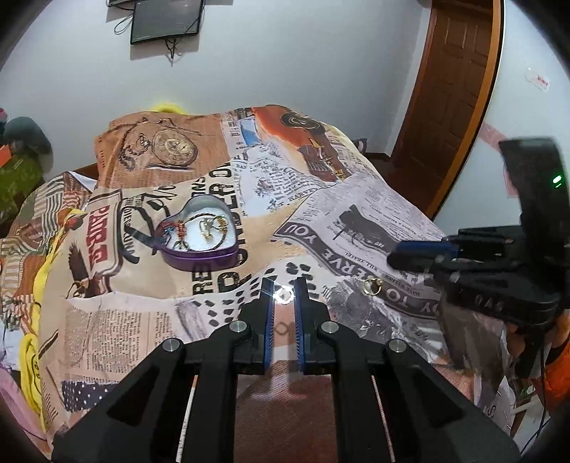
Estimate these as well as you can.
If I drew a straight line from point <467, 254> to point <252, 91>, how long would it be? Measure in cm. A rough figure will do.

146

What depth would a depth sensor at the camera report for point <333, 327>? Measure in cm. A rough figure will do.

8

How far away from the viewer does point <395, 333> sit? Measure in cm. A rough figure will do.

16

